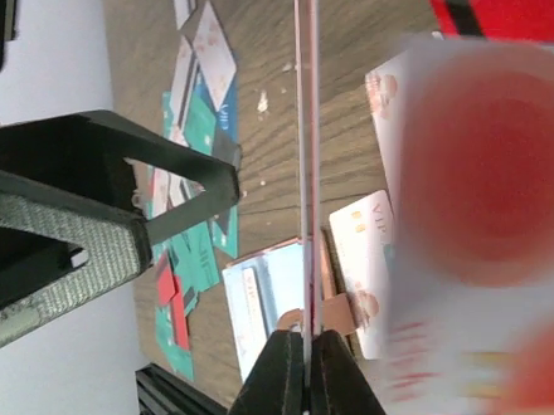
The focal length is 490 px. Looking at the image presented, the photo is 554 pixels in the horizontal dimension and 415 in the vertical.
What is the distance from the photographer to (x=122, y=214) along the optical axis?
0.13 metres

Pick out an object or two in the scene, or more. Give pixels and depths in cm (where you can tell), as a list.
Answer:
- red disc (501,181)
- holder (262,301): 36.8 cm
- thin white credit card (315,106)

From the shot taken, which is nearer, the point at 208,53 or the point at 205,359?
the point at 208,53

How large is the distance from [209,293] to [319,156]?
0.797ft

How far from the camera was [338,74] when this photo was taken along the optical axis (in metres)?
0.28

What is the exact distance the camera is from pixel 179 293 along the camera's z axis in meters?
0.57

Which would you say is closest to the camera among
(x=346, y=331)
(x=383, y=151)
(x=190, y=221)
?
(x=190, y=221)

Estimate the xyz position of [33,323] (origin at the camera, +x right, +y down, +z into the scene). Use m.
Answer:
(-0.068, 0.033, 0.142)

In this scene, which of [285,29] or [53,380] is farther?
[53,380]

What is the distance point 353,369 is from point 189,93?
17.46 inches

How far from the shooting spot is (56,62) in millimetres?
826

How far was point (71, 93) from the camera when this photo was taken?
2.725 feet

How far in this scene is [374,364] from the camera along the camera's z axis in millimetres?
274

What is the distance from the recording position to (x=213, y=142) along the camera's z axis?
44.5 cm

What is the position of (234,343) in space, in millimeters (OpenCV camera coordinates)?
(-37, 122, 450)

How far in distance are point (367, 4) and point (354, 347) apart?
0.19 m

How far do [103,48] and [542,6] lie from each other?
0.83 meters

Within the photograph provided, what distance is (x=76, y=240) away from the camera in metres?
0.13
